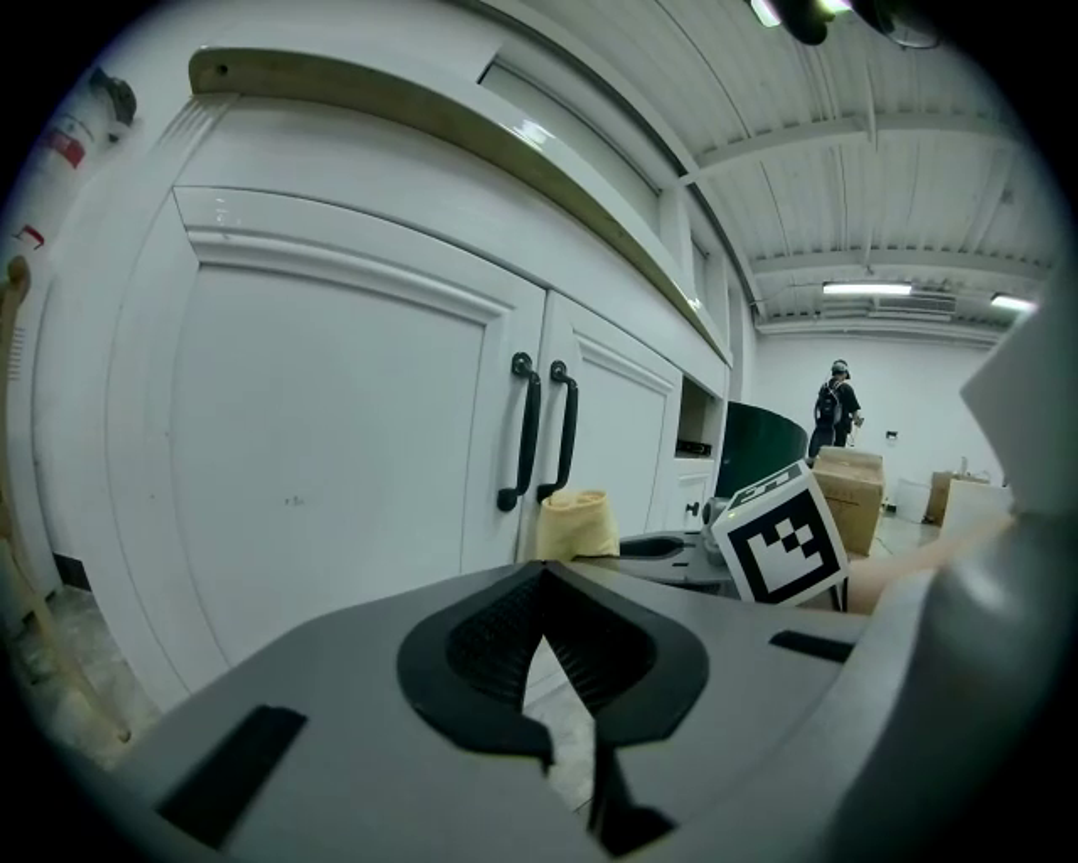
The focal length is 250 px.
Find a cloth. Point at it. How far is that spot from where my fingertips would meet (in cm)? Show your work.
Where the fingertips would meet: at (557, 548), depth ≈ 11.0 cm
Cloth: at (578, 526), depth ≈ 19.6 cm
Forward = object depth - fingertip depth = 19.6 - 11.0 = 8.6 cm
Right of the fingertips ≈ 2.3 cm
Down from the fingertips ≈ 2.3 cm
Distance = √(forward² + right² + down²) = √(8.6² + 2.3² + 2.3²) = 9.2 cm
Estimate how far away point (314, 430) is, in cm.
11.5
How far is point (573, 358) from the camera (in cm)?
22.9
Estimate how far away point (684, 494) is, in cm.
45.2
